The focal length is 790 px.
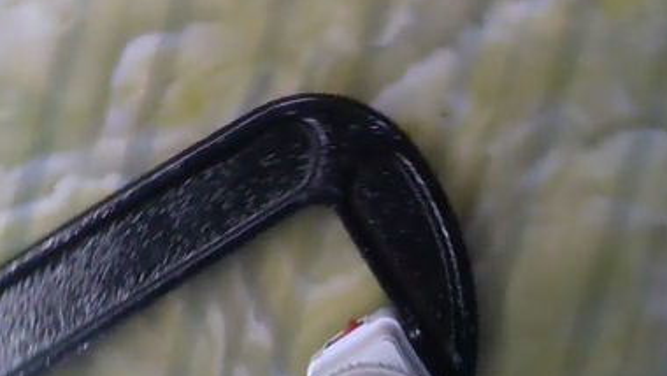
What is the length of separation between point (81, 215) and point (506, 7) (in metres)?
0.192

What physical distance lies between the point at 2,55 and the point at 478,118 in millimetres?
198

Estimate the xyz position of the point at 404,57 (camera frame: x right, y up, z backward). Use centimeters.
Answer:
(2.9, 5.4, -32.5)

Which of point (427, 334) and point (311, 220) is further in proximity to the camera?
point (311, 220)

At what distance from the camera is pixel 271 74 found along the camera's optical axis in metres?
0.330

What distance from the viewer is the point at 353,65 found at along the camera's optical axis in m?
0.327

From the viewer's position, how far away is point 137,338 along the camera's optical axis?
0.339 m

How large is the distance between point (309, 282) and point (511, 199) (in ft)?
0.299

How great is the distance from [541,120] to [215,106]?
135 millimetres

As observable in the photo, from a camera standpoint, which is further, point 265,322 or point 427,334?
point 265,322

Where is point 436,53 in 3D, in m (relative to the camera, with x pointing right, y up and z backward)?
(0.042, 0.055, -0.324)

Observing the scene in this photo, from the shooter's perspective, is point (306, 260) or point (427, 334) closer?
point (427, 334)

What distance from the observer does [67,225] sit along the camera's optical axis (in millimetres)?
328

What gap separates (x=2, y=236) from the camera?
34.1 centimetres

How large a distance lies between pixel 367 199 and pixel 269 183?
40 mm

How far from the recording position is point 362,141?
31.3 centimetres

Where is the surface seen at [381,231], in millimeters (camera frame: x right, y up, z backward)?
(19, -17, -313)

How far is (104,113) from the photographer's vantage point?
1.101ft

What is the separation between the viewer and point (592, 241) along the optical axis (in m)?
0.323

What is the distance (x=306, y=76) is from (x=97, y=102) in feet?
0.286

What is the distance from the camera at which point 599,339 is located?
1.064ft
